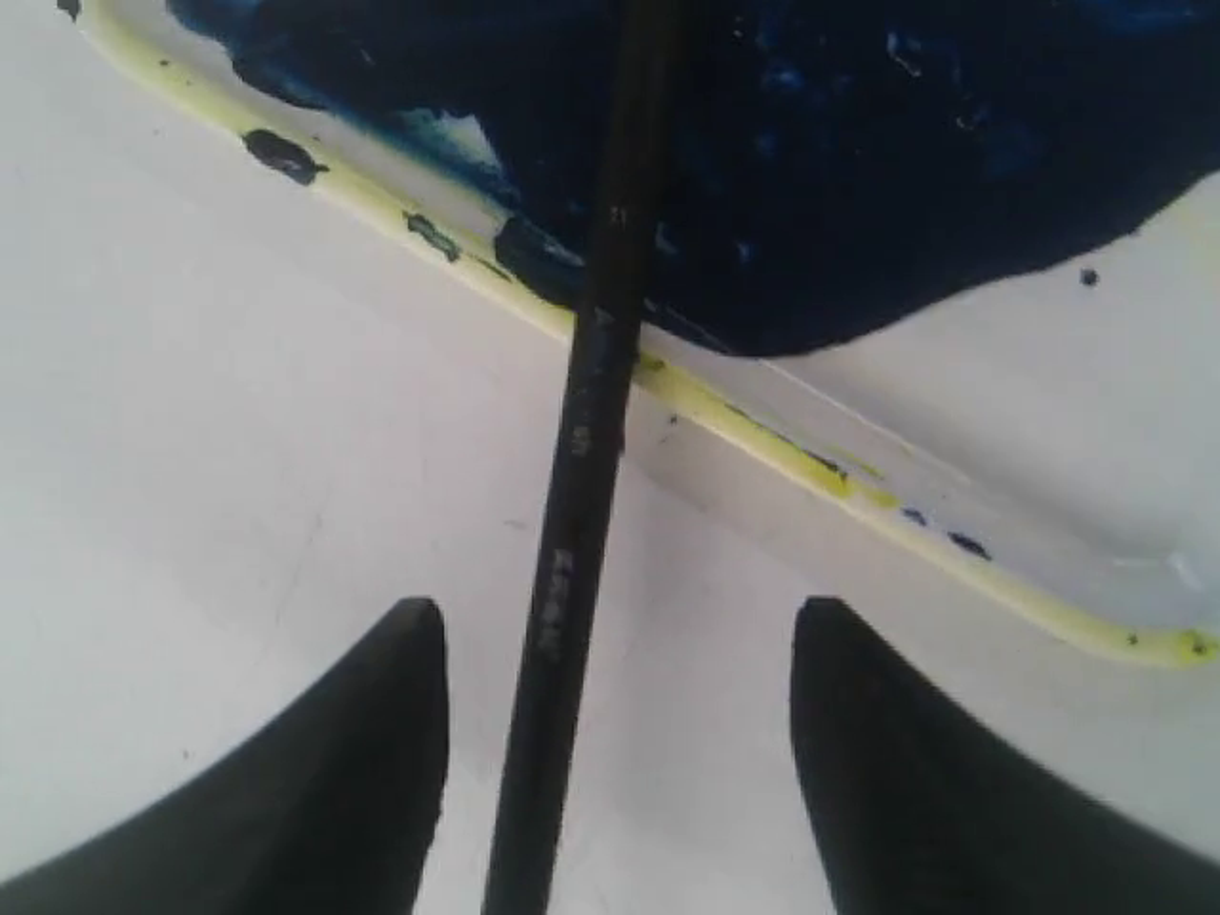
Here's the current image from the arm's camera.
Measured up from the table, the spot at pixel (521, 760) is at 2.4 cm.
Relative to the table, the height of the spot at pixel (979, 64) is 0.0 cm.
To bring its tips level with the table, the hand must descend 5.3 cm.
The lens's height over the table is 17.7 cm.
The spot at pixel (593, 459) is 2.1 cm above the table.
